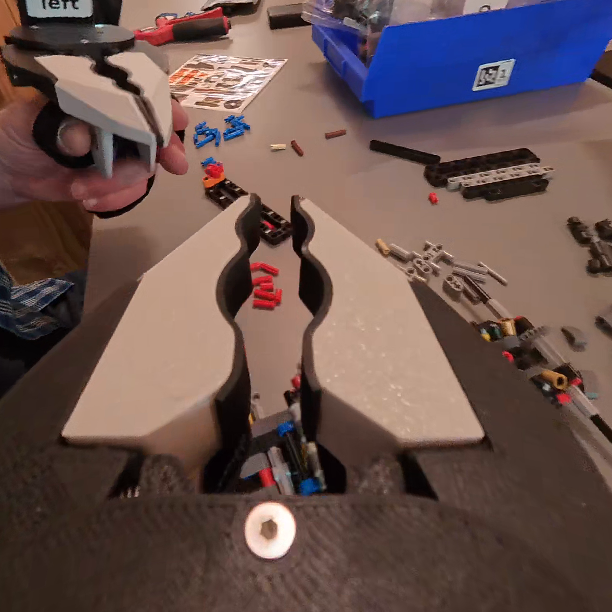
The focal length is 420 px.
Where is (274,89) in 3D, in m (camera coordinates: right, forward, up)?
(-0.043, 0.505, 0.285)

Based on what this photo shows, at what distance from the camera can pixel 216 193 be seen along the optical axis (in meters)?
0.371

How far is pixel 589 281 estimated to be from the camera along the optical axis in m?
0.311

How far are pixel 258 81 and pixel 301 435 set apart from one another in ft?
1.577

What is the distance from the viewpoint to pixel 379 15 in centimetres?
43.4

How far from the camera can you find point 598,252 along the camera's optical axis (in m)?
0.318

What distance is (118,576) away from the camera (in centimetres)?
4.9

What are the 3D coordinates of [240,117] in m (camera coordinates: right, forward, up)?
(-0.079, 0.456, 0.223)

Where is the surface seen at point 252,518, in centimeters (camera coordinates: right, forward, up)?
(-0.7, 5.5, -2.5)

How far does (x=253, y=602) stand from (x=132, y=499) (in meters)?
0.018

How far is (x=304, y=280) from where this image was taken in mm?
110

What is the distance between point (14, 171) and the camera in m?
0.268

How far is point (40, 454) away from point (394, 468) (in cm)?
5.1

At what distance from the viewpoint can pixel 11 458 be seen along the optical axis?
6.1 centimetres

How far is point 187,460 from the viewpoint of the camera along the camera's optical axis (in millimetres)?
73
